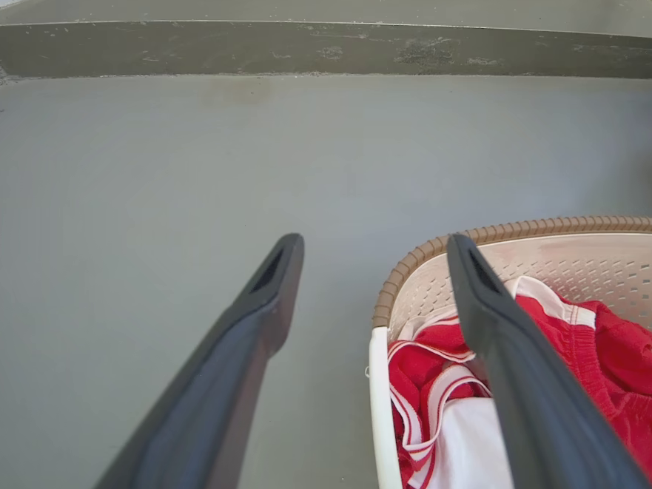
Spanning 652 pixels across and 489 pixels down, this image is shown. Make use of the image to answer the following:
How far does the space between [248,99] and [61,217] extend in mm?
232

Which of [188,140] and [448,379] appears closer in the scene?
[448,379]

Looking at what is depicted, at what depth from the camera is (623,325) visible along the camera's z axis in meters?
0.26

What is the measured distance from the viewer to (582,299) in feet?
0.97

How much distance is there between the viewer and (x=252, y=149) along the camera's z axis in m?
0.41

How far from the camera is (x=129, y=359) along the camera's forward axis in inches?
12.21

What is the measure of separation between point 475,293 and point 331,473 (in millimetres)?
251

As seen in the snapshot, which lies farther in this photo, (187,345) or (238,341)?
(187,345)

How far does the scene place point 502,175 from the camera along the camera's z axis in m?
0.39

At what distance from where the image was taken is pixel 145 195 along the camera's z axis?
1.242 ft

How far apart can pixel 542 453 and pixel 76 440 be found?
1.112ft

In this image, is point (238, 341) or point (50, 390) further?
point (50, 390)

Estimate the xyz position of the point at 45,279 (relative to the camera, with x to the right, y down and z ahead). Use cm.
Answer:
(-24.9, 3.0, 34.0)

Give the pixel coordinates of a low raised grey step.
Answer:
[334, 44]

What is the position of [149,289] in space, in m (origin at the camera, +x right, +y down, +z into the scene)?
(-0.155, 0.039, 0.336)

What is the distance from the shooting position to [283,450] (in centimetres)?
28.1

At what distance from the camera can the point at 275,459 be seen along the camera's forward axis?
0.913ft

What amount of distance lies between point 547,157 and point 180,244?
0.42m
